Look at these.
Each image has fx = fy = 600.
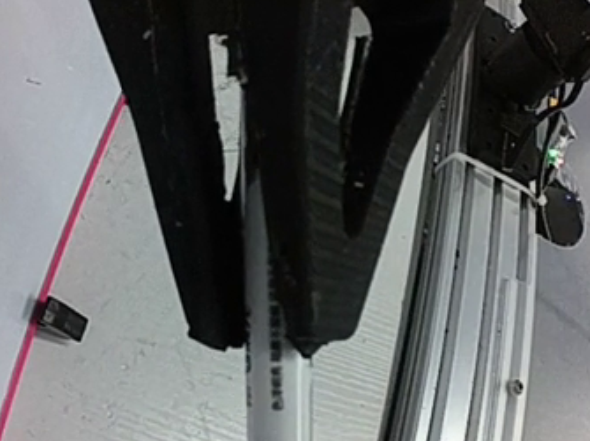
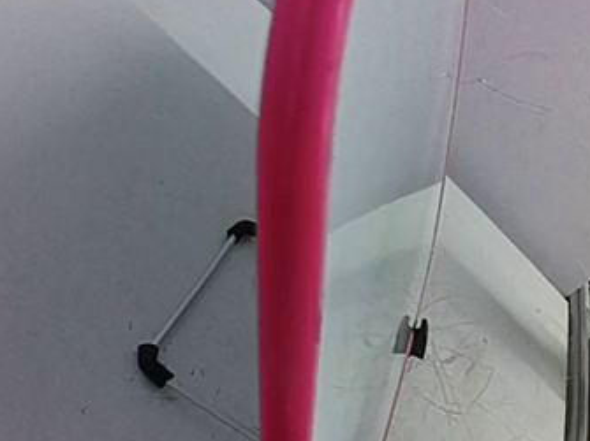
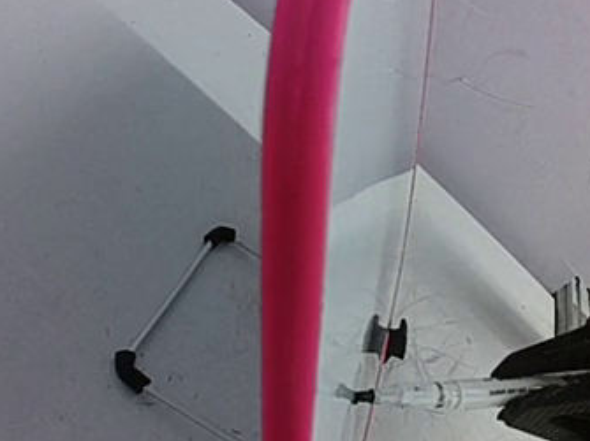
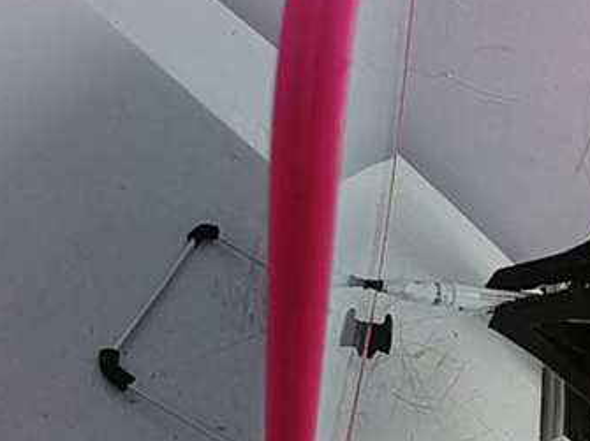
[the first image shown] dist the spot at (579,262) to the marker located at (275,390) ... 0.477 m
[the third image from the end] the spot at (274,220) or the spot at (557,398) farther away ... The spot at (557,398)
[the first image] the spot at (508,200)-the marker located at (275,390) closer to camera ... The marker located at (275,390)
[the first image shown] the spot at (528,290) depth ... 0.435 m
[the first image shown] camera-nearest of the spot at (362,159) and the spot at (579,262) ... The spot at (362,159)
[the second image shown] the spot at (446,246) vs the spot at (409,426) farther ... The spot at (446,246)
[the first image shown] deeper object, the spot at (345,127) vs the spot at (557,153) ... The spot at (557,153)
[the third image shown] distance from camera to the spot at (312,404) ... 0.071 m
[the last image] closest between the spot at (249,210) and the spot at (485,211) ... The spot at (249,210)
